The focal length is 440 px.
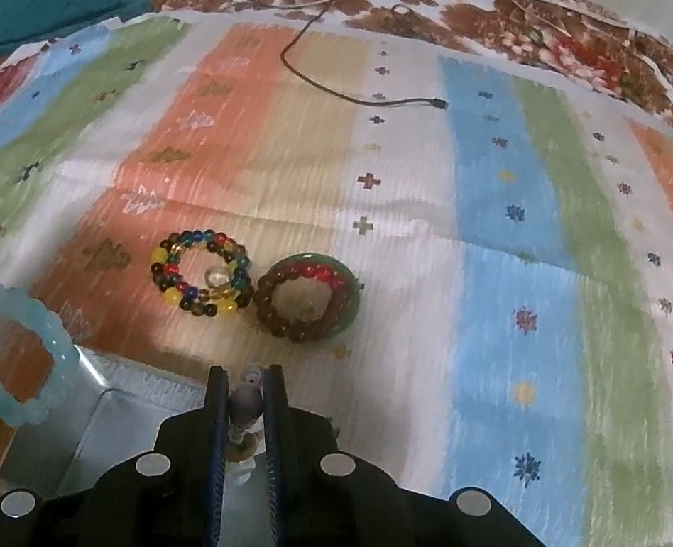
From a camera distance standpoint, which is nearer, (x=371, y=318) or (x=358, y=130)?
(x=371, y=318)

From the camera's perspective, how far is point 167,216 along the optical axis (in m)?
0.344

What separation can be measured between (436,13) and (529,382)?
0.668 m

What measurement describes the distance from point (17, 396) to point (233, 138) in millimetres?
309

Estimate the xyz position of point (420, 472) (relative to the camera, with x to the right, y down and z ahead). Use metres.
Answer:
(0.054, 0.117, 0.240)

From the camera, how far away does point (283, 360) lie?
280mm

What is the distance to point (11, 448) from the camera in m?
0.153

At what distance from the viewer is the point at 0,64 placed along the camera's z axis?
50.2cm

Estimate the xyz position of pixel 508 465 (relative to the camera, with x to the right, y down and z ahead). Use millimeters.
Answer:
(116, 121, 248)

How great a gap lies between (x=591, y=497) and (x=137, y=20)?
84.5cm

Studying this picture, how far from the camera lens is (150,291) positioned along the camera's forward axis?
0.296 meters

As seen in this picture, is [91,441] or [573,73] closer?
[91,441]

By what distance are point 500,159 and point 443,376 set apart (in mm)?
267

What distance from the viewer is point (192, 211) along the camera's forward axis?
35.0cm

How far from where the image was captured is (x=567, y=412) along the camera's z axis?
27.6cm

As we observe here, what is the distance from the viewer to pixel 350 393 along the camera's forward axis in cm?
27.0

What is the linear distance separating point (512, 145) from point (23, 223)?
51.6 centimetres

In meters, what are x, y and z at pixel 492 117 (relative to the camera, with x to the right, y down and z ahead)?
(0.199, -0.189, 0.494)

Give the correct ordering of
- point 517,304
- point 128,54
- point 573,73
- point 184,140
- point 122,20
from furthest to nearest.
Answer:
1. point 573,73
2. point 122,20
3. point 128,54
4. point 184,140
5. point 517,304

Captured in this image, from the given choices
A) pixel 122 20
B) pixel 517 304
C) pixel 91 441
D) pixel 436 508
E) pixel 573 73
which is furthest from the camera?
pixel 573 73

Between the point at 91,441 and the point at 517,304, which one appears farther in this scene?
the point at 517,304

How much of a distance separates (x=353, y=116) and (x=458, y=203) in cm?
15.6

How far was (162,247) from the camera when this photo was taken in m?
0.323
